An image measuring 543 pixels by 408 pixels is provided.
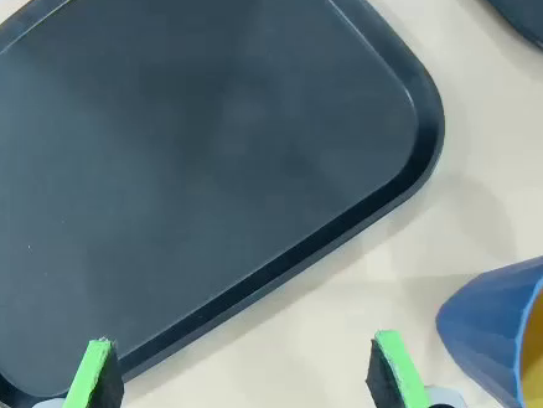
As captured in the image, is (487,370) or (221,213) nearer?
(487,370)

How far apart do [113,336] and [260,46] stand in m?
0.200

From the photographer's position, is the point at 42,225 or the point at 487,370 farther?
the point at 42,225

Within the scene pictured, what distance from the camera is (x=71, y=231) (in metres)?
0.259

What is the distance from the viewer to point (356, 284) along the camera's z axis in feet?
0.818

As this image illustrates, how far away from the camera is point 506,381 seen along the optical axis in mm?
135

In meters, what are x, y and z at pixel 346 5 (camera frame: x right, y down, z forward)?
(0.050, -0.129, 0.270)

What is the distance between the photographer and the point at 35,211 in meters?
0.262

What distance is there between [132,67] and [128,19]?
40 millimetres

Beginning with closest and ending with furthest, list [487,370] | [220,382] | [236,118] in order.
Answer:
1. [487,370]
2. [220,382]
3. [236,118]

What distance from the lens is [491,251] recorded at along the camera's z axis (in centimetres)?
24.8

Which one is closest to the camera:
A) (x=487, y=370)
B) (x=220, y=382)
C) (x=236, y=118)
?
(x=487, y=370)

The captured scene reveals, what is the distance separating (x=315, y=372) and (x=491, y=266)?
0.123 m

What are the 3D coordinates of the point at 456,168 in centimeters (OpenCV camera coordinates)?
(11.3, -2.2, 25.7)

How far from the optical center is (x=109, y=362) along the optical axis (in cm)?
12.2

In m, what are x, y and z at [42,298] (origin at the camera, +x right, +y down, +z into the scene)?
(-0.144, 0.059, 0.253)

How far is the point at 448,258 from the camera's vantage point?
0.249m

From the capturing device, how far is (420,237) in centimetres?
25.2

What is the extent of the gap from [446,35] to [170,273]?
0.234 meters

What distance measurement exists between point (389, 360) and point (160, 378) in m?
0.174

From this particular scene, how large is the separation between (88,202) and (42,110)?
0.077 metres

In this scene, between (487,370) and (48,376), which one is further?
(48,376)

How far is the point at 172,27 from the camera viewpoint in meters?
0.278
